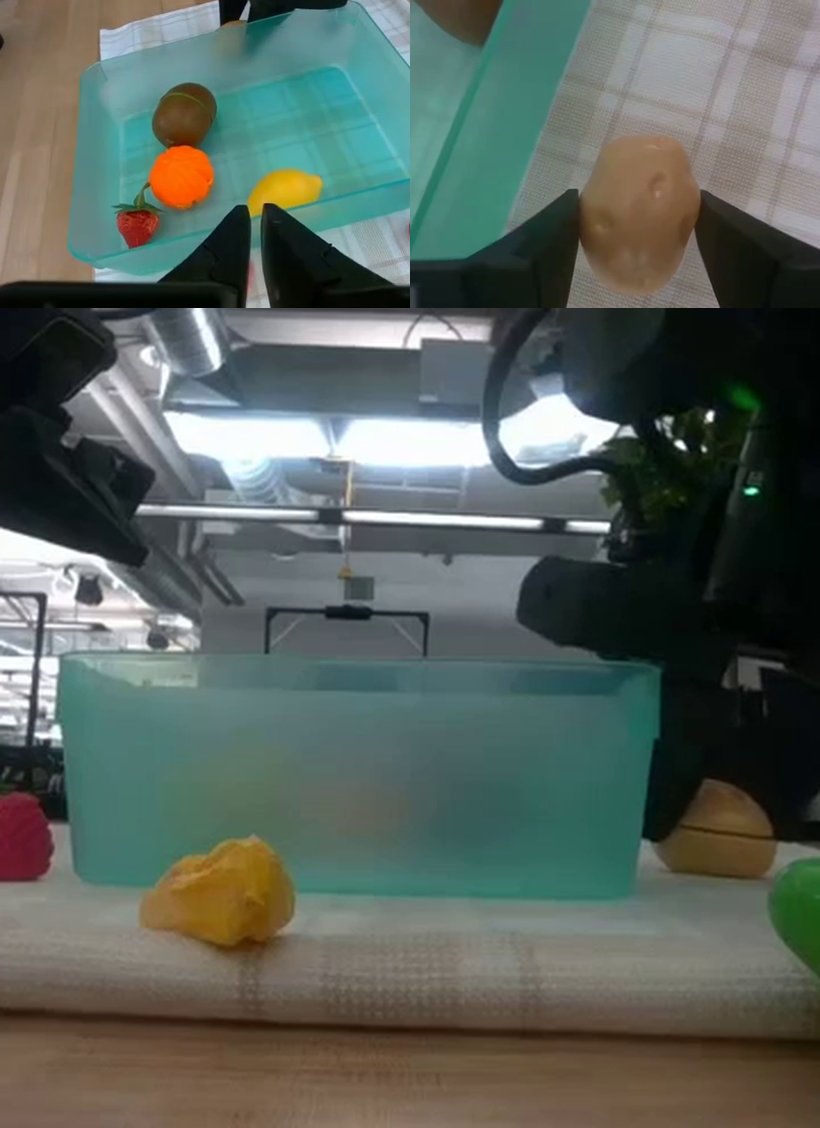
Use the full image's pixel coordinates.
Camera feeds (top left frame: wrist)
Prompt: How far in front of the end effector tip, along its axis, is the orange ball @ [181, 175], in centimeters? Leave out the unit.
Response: 13.5

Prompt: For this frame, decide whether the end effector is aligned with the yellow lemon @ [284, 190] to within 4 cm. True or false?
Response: False

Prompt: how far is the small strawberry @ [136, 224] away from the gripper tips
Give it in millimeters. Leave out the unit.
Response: 156

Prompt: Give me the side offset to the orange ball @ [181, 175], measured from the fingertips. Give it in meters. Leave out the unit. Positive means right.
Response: -0.045

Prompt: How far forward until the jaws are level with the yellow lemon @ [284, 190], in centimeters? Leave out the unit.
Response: 10.9

